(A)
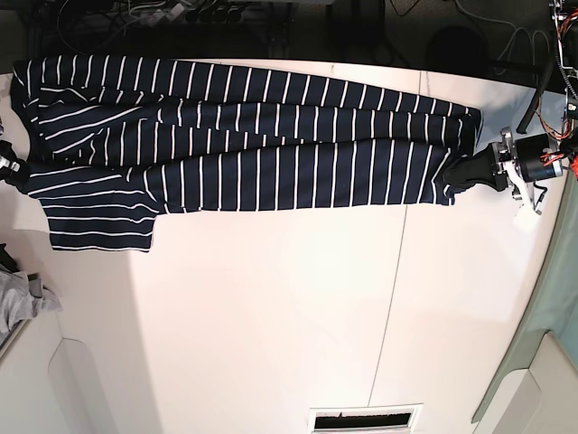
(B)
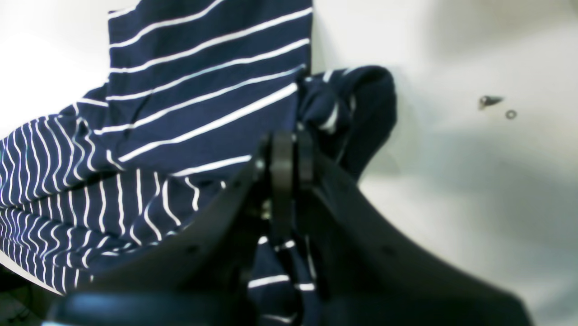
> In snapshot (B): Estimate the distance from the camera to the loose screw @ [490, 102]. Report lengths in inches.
5.5in
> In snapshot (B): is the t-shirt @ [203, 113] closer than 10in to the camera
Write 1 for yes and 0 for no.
1
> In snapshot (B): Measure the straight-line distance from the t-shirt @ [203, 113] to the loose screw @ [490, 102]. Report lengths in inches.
7.3in
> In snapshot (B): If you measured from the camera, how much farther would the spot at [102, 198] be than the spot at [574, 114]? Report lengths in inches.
5.1in
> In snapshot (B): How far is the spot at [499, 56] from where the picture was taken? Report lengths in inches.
5.3in
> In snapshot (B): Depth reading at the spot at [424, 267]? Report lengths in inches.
2.1in
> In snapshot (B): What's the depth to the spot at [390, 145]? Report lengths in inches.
6.3in
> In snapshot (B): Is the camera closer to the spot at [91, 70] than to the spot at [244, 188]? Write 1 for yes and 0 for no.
0
